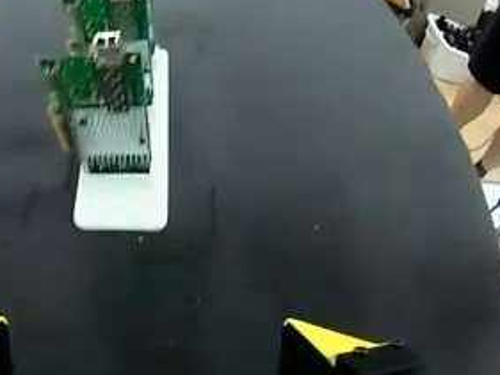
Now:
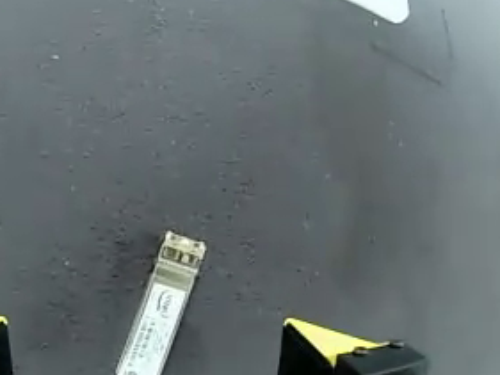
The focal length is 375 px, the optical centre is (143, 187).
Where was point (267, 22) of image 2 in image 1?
[65, 270]
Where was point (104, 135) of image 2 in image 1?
out of view
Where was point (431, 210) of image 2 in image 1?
[185, 352]
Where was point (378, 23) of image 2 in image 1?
[142, 238]
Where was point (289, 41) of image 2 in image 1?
[77, 279]
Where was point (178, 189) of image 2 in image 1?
[27, 369]
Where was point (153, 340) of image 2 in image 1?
out of view
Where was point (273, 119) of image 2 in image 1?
[68, 328]
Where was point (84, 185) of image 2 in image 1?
out of view
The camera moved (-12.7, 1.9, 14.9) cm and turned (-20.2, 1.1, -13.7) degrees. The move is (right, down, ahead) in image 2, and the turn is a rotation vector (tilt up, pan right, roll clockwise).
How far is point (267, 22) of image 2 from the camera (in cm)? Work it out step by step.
Same point in image 1: (65, 270)
Lens distortion: too large to triangulate
Estimated depth: about 15.0 cm
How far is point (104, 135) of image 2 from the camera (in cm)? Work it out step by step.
Same point in image 1: out of view, so can't triangulate
Estimated depth: about 13.5 cm
